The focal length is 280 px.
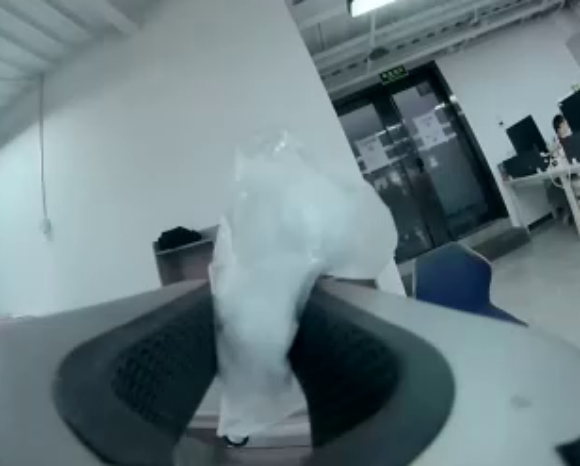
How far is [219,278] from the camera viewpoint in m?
0.11

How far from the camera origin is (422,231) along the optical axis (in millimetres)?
3749

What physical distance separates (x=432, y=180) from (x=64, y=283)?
4087 millimetres

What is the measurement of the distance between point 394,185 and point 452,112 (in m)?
1.36

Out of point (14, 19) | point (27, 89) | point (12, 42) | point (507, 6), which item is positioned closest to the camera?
point (14, 19)

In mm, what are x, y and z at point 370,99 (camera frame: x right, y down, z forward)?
(1213, -1863, 3723)

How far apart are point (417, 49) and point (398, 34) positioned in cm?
74.0

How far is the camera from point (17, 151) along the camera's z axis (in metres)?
1.64

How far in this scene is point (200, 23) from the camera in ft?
4.14

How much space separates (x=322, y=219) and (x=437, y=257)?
175.0 cm

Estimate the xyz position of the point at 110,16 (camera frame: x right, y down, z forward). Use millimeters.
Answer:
(-1104, -1231, 1147)

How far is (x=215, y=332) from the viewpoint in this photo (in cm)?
11.0

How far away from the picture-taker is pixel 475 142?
11.108 ft

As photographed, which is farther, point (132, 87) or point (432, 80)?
point (432, 80)

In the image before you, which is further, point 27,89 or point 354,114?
point 354,114

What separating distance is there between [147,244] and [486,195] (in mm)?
4050

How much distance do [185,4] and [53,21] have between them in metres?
1.00

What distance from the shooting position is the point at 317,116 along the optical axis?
119.7cm

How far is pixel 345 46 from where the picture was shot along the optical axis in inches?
96.53

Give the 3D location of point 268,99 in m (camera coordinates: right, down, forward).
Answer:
(-0.097, -0.627, 1.231)

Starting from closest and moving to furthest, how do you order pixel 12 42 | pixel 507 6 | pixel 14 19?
pixel 14 19 < pixel 12 42 < pixel 507 6

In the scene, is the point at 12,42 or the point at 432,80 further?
the point at 432,80

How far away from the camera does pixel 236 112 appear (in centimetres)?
126.4
